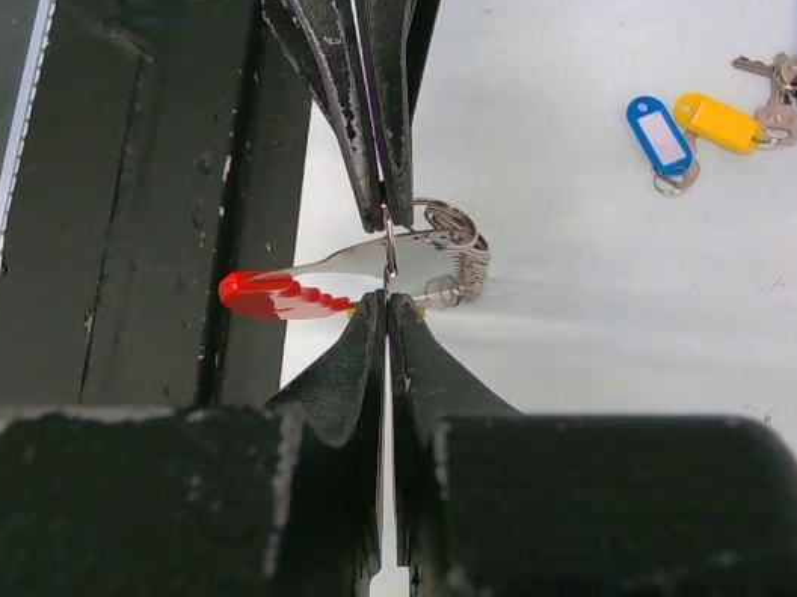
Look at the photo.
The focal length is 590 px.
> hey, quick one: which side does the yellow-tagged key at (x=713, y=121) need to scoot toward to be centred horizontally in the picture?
left
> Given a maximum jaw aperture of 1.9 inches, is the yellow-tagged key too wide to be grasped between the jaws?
no
